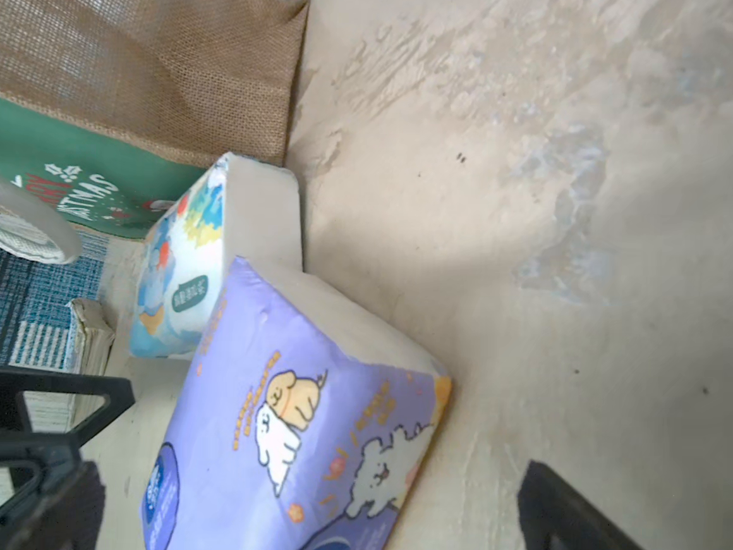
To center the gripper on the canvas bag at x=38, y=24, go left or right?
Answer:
left
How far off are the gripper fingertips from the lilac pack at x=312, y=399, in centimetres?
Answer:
3.9
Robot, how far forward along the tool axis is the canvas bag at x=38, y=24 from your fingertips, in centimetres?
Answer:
20.2
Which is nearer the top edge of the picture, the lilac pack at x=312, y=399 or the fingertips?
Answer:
the lilac pack at x=312, y=399
